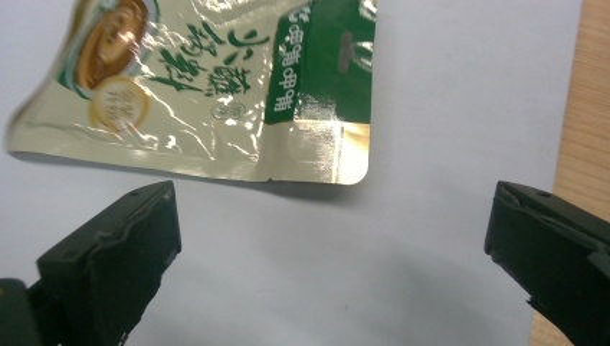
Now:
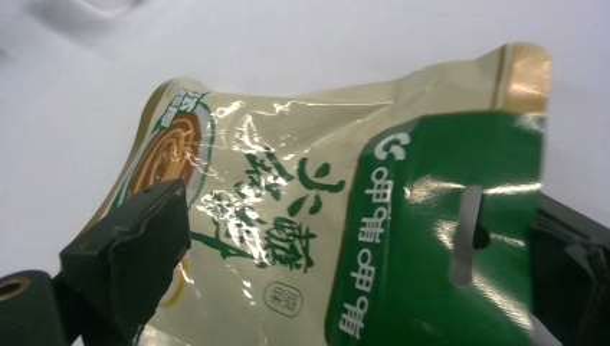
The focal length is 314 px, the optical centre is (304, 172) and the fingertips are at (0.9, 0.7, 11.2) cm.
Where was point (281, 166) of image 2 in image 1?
[214, 35]
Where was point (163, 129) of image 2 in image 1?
[106, 10]
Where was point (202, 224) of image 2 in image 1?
[157, 70]
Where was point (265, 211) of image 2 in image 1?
[206, 62]
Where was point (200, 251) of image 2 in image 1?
[158, 87]
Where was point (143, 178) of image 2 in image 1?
[93, 43]
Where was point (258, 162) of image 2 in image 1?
[197, 30]
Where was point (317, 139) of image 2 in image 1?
[239, 19]
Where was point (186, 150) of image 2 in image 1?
[136, 23]
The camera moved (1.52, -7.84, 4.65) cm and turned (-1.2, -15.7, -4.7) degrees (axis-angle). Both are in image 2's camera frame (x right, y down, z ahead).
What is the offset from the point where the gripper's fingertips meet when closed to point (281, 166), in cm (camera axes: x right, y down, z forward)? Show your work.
Match in image 1: (214, 35)
Lens distortion: small
With the camera's turn undone = (214, 35) rotated by (1.2, 15.7, 4.7) degrees = (313, 29)
Parallax in y = 29 - 166 = -137 px
Pixels from centre = 29 - 172 = -143 px
Depth = (focal length × move down - pixels from centre × move ahead) / parallax = (314 × (-7.84) - (-143) × 4.65) / (-137) = (-2461.76 - (-664.95)) / (-137) = -1796.81 / (-137) = 13.1 cm
Right of the camera = (x - centre x) × depth / focal length = (281 - 304) × 13.1 / 314 = -1.0 cm
Down from the camera = (y - centre y) × depth / focal length = (166 - 172) × 13.1 / 314 = -0.3 cm
From the fingertips = (right, down, depth) - fingertips = (-1.0, -0.3, 13.1) - (0.9, 0.7, 11.2) = (-1.9, -1.0, 1.9) cm
Would the fingertips close on that exact spot? no
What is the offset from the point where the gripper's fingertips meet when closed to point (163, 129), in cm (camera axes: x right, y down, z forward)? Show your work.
Match in image 1: (106, 10)
Lens distortion: small
With the camera's turn undone = (106, 10) rotated by (1.2, 15.7, 4.7) degrees = (221, 10)
Parallax in y = 10 - 129 = -119 px
Pixels from centre = 10 - 172 = -162 px
Depth = (focal length × move down - pixels from centre × move ahead) / parallax = (314 × (-7.84) - (-162) × 4.65) / (-119) = (-2461.76 - (-753.3)) / (-119) = -1708.46 / (-119) = 14.4 cm
Right of the camera = (x - centre x) × depth / focal length = (163 - 304) × 14.4 / 314 = -6.5 cm
Down from the camera = (y - centre y) × depth / focal length = (129 - 172) × 14.4 / 314 = -2.0 cm
From the fingertips = (right, down, depth) - fingertips = (-6.5, -2.0, 14.4) - (0.9, 0.7, 11.2) = (-7.4, -2.7, 3.2) cm
Would the fingertips close on that exact spot? no
